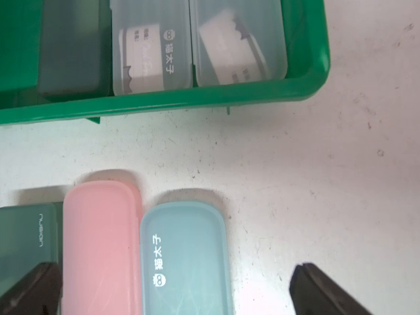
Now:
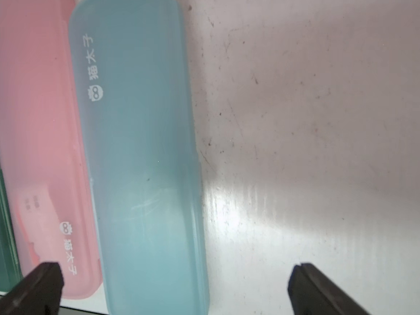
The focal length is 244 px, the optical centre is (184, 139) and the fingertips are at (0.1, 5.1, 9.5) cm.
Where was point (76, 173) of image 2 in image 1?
out of view
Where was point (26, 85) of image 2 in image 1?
[99, 264]
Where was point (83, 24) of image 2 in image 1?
[154, 226]
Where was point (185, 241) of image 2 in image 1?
out of view
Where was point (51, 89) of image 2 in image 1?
[121, 271]
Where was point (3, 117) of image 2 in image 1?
[73, 286]
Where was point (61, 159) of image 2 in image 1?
out of view
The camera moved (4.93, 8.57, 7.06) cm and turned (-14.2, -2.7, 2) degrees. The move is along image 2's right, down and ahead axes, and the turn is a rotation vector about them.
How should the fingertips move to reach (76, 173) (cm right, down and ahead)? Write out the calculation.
In image 1: out of view, so can't triangulate
Depth ≈ 17.7 cm
Right of the camera ≈ -7.8 cm
Down from the camera ≈ 2.3 cm
Offset = (right, down, depth) − fingertips = (-7.8, 2.3, 17.7) − (0.1, 5.1, 9.5) = (-7.9, -2.8, 8.2) cm
Between the fingers? no
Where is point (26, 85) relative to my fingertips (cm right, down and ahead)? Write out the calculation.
In image 1: (99, 264)
Lens distortion: small, but non-square pixels can throw off triangulation
Depth ≈ 17.6 cm
Right of the camera ≈ -11.4 cm
Down from the camera ≈ -3.6 cm
Offset = (right, down, depth) − fingertips = (-11.4, -3.6, 17.6) − (0.1, 5.1, 9.5) = (-11.5, -8.7, 8.1) cm
Between the fingers? no
